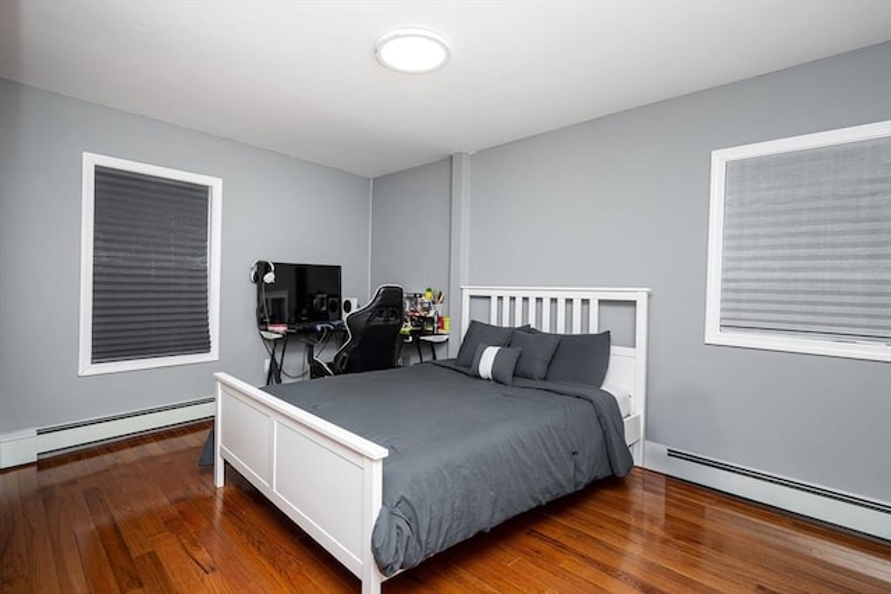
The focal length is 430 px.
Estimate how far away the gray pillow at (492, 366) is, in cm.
298.8
